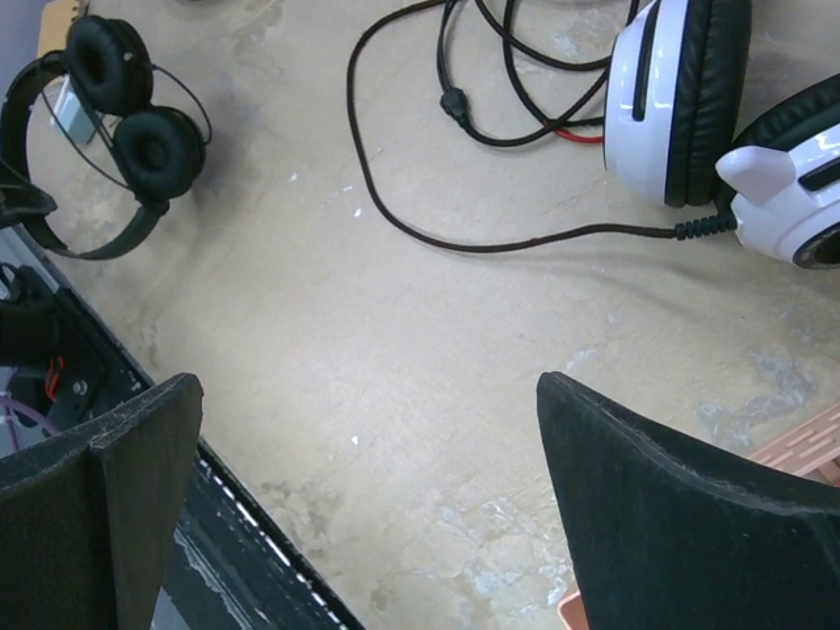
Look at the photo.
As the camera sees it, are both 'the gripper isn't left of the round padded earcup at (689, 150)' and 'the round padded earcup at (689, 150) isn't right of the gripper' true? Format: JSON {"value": "no"}
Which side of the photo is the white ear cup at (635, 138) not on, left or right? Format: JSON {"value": "left"}
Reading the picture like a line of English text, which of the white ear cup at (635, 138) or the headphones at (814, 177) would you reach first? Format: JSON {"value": "the white ear cup"}
